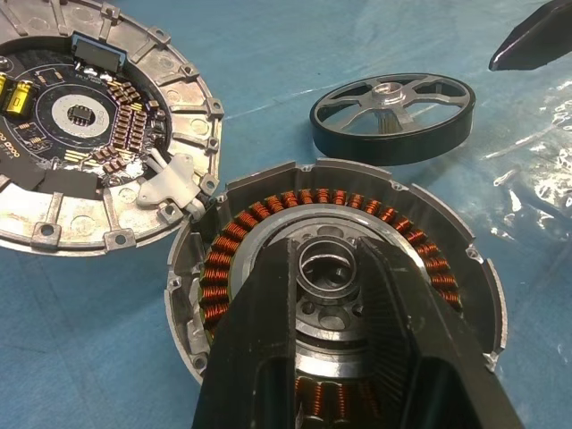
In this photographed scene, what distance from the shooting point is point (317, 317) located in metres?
0.097

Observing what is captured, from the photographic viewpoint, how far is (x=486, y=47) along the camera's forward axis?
31.1 centimetres

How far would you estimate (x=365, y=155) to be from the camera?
164 millimetres

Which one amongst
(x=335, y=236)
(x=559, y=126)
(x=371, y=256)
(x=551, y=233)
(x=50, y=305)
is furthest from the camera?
(x=559, y=126)

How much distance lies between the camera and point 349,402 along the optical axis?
84 millimetres

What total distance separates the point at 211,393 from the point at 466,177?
179mm

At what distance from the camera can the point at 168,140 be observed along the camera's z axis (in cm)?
12.2

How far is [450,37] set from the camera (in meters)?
0.325

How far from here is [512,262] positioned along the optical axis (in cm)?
15.4

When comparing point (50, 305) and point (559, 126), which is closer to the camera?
point (50, 305)

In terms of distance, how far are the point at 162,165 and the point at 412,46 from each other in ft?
0.915

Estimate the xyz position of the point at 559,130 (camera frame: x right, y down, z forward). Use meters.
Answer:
(0.174, -0.056, 0.223)

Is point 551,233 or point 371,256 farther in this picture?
point 551,233

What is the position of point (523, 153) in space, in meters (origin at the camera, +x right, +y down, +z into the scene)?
(0.139, -0.038, 0.206)

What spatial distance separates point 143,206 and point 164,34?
72 mm

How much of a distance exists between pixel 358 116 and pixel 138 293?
13.0cm

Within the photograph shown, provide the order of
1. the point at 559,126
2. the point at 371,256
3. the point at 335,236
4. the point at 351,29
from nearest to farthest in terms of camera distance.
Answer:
the point at 371,256
the point at 335,236
the point at 559,126
the point at 351,29

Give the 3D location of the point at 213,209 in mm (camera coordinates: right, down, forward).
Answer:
(-24, -3, 117)

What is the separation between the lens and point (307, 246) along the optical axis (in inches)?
4.09

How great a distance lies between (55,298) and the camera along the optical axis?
13.1 cm

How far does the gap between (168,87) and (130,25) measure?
2.8 cm

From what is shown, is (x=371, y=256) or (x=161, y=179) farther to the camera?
(x=161, y=179)

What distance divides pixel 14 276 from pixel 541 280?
0.214m
